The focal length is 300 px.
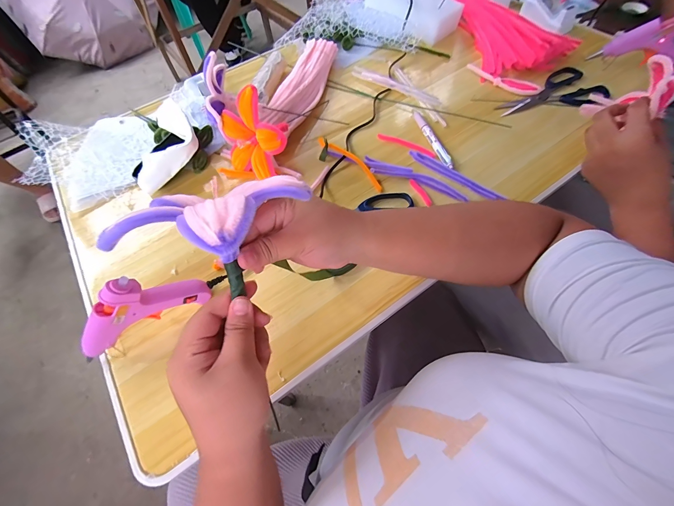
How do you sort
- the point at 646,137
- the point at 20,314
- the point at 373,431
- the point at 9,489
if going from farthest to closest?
1. the point at 20,314
2. the point at 9,489
3. the point at 646,137
4. the point at 373,431

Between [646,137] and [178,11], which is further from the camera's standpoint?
[178,11]

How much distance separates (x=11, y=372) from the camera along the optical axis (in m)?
1.03

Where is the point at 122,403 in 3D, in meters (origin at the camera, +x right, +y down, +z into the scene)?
(-0.227, 0.159, 0.316)

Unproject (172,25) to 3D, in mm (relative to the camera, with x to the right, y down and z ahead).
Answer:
(-670, -928, 1219)

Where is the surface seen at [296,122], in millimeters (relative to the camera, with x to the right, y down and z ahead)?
(-66, -214, 488)

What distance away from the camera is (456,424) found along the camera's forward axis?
22.2 cm

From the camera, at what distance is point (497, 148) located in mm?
482

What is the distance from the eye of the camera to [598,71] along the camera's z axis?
1.740 feet

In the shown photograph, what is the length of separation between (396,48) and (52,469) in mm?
1490

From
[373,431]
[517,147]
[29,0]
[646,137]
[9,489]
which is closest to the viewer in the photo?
[373,431]

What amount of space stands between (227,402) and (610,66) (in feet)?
2.49

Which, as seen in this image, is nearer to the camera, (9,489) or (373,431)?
(373,431)

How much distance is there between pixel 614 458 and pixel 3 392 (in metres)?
1.57

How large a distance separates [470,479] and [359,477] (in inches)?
3.19

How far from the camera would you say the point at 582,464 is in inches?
6.49

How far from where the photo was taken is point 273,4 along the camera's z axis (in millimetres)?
1382

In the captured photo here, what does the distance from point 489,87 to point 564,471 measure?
0.57m

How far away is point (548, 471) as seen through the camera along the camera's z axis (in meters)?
0.17

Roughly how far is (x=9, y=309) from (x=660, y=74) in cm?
187.7

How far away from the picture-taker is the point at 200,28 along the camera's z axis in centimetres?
180.0

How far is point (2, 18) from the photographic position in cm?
175.2

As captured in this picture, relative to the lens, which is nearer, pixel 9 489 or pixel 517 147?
pixel 517 147
